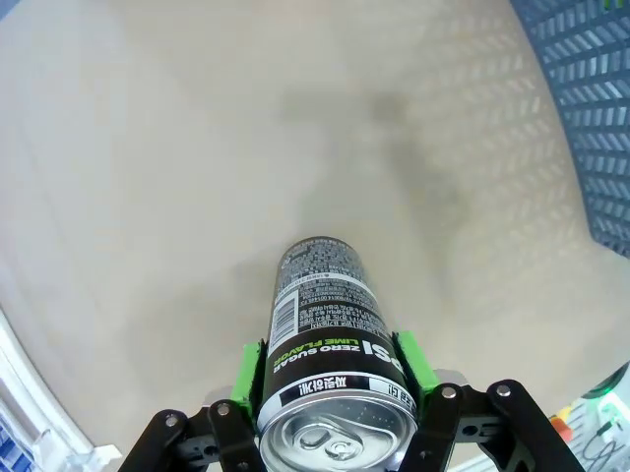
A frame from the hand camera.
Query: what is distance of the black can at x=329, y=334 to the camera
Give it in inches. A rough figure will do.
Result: about 4 in
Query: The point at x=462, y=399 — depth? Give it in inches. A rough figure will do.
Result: about 4 in
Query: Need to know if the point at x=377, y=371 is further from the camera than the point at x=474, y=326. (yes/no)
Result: no
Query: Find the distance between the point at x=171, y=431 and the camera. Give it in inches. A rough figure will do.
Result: about 3 in
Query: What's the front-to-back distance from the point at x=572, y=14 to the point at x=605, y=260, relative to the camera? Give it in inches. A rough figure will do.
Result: about 4 in
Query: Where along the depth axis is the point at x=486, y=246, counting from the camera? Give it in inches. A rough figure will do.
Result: about 9 in
